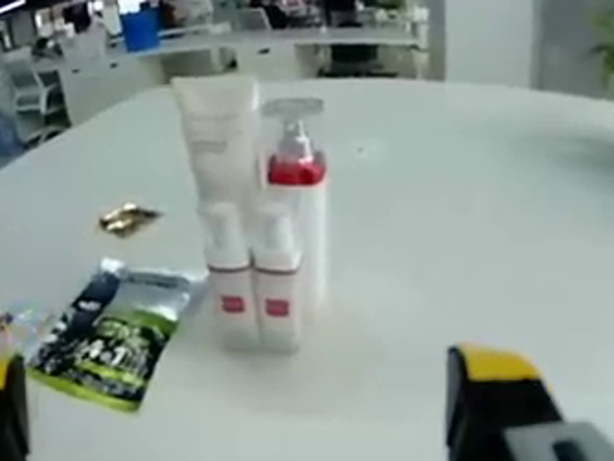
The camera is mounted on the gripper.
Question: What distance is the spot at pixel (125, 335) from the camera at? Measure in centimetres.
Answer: Looks like 28.2 centimetres.

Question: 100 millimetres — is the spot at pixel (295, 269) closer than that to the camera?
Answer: nope

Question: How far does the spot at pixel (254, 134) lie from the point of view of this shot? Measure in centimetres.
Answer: Looks like 24.5 centimetres.

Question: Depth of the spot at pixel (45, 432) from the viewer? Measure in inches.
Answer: It's about 7.7 inches away.

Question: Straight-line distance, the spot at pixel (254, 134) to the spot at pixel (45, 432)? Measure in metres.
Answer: 0.258 metres or so.

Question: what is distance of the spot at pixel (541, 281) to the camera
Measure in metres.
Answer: The depth is 0.323 metres.

